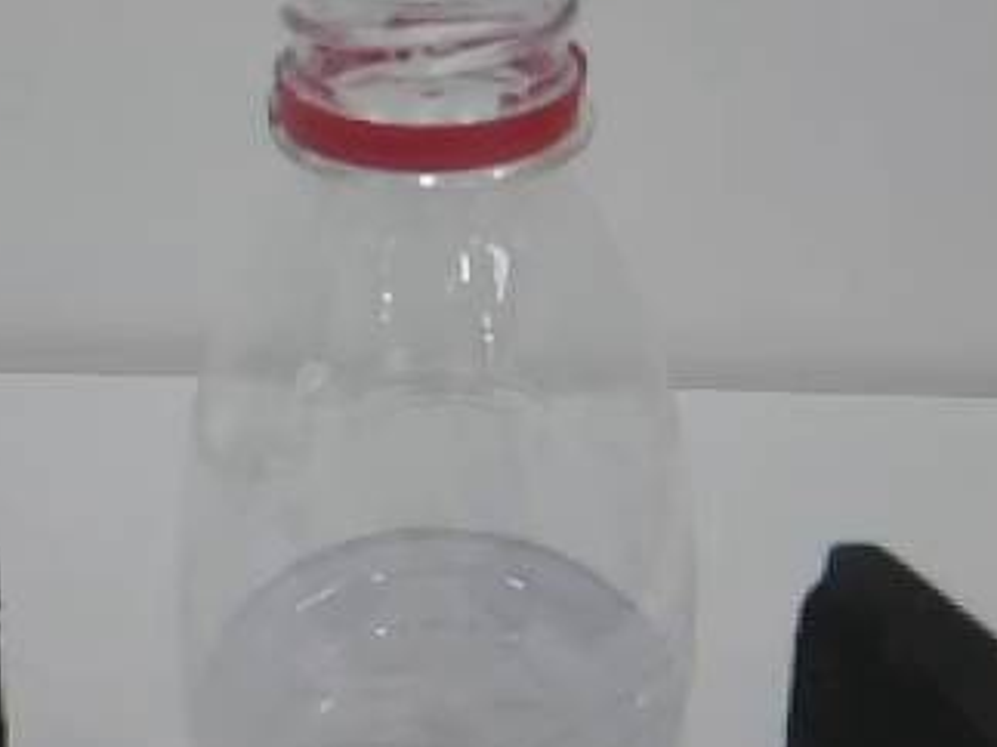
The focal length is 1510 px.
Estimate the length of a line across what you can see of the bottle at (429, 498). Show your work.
Physical size ≈ 13.9 cm
Edges: (186, 498), (683, 498)
Size in pixels = 683 - 186 = 497 px
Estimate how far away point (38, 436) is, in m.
0.453
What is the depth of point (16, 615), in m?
0.386
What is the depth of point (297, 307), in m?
0.478
